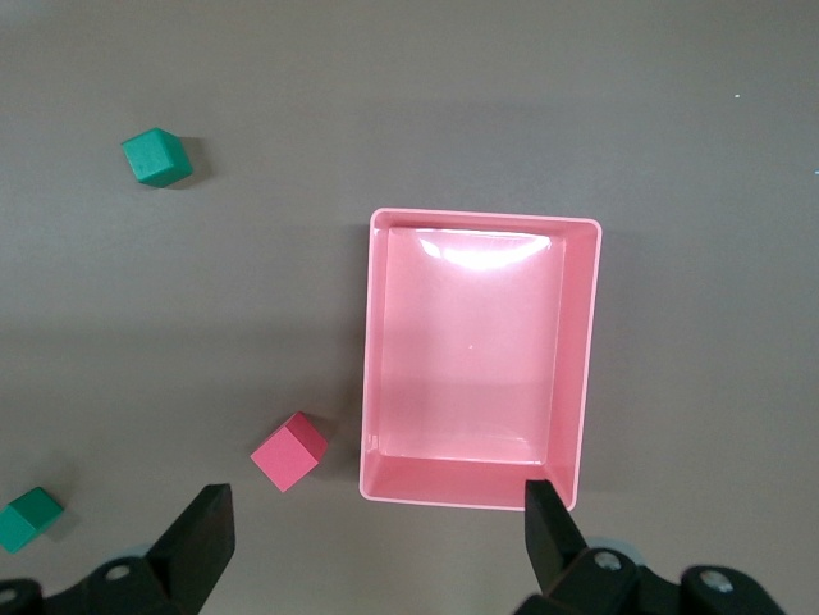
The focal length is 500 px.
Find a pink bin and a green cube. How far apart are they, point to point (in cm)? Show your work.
Pink bin: at (481, 297), depth ≈ 61.9 cm
Green cube: at (155, 153), depth ≈ 56.6 cm
Offset in the image plane ≈ 41.6 cm
Depth offset = 61.9 - 56.6 = 5.3 cm
Total distance = √(offset in the image plane² + depth offset²) = √(41.6² + 5.3²) = 41.9 cm
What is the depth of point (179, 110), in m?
0.610
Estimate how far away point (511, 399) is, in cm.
63.2
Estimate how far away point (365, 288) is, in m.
0.628
